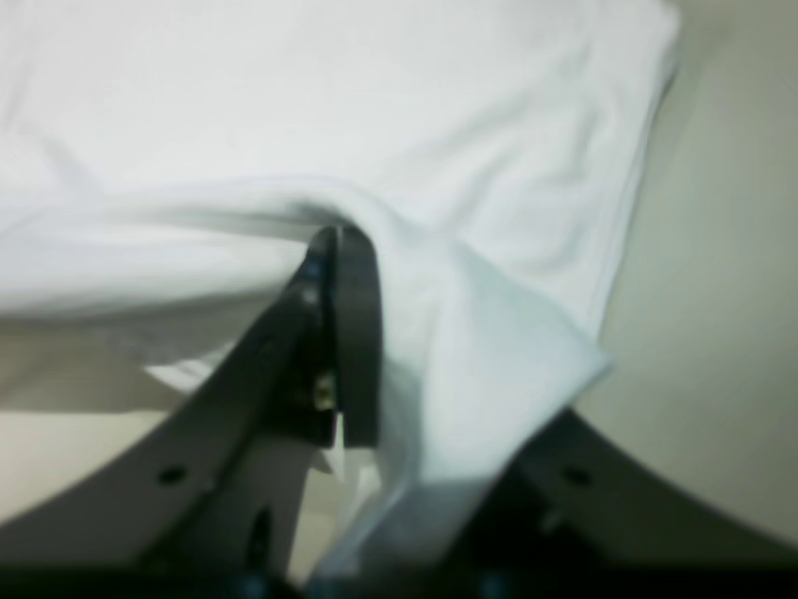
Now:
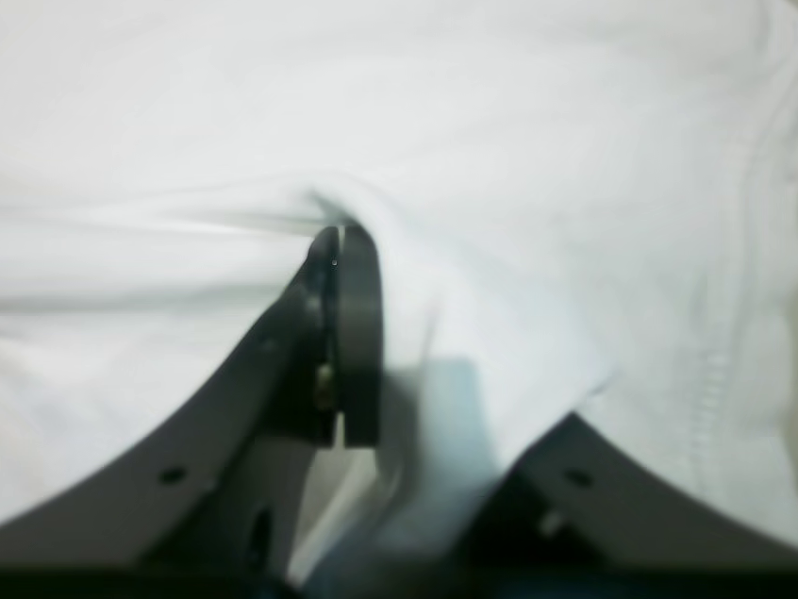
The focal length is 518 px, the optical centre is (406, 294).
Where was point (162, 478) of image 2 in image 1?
on the gripper
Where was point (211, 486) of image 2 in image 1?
on the gripper
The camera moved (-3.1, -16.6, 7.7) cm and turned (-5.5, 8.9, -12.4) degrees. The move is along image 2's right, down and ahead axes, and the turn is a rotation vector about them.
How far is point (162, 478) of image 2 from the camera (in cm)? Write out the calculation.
In image 1: it moves with the camera, so can't triangulate
Depth ≈ 5.8 cm
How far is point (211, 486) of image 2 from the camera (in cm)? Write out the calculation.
In image 1: it moves with the camera, so can't triangulate
Depth ≈ 5.7 cm
